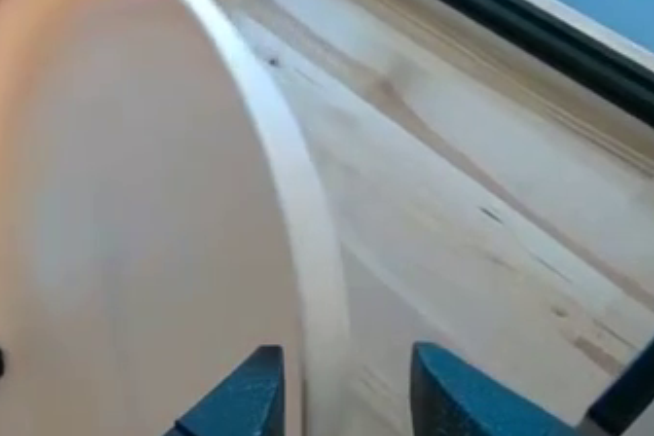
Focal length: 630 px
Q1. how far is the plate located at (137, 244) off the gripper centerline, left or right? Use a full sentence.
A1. The left-right offset of the plate located at (137, 244) with respect to the end effector is 58 mm to the left.

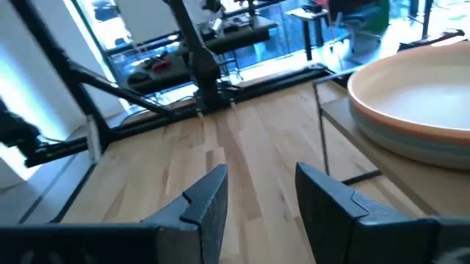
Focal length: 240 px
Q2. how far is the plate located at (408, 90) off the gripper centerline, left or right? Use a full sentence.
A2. The left-right offset of the plate located at (408, 90) with respect to the end effector is 200 mm to the right.

